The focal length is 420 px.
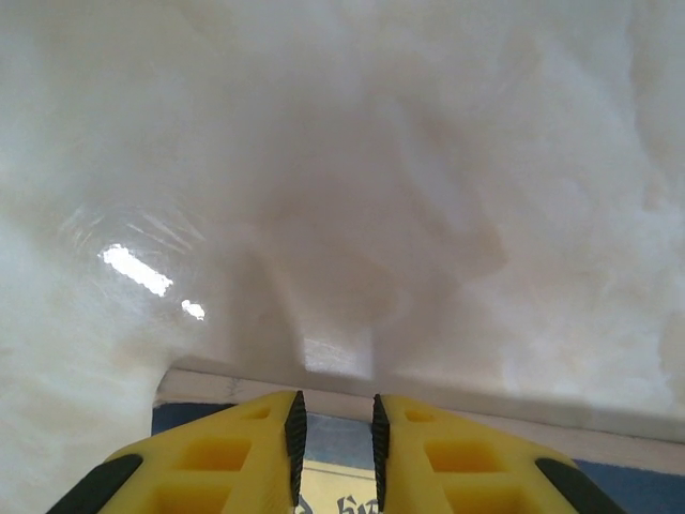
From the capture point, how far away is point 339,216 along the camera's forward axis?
86 millimetres

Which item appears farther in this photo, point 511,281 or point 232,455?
point 511,281

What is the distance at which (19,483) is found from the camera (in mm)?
105

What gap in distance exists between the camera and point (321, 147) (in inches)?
3.19

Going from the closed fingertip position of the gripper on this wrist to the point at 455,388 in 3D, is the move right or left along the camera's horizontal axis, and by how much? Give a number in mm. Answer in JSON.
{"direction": "right", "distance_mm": 29}

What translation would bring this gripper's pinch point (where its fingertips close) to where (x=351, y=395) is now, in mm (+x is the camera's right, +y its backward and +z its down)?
(3, -7, -2)

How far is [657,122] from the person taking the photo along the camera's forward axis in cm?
8.3

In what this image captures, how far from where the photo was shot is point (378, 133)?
81 mm

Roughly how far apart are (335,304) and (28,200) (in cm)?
6.5

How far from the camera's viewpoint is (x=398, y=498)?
0.07 meters

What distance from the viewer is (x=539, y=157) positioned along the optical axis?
85 mm

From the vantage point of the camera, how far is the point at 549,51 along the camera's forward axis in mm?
77

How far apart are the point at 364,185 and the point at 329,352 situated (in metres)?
0.04

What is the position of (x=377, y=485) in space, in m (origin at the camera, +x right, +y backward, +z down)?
(0.009, -0.094, 0.050)

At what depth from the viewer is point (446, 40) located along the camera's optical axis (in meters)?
0.08

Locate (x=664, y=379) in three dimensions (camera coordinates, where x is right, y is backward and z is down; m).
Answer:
(0.084, -0.107, 0.031)

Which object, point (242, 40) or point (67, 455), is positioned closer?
point (242, 40)

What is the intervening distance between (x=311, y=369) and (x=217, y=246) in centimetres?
3.6

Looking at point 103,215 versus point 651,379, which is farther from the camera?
point 651,379

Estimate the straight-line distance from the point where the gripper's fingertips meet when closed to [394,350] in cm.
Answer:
1.9

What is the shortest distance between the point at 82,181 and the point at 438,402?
93mm

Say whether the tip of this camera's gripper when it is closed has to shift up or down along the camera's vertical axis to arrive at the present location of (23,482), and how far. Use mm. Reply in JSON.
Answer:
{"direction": "down", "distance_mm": 22}

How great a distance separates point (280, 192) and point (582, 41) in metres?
0.06

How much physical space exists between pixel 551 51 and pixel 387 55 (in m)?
0.03

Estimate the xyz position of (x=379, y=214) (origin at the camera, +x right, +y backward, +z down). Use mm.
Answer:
(9, -87, -9)
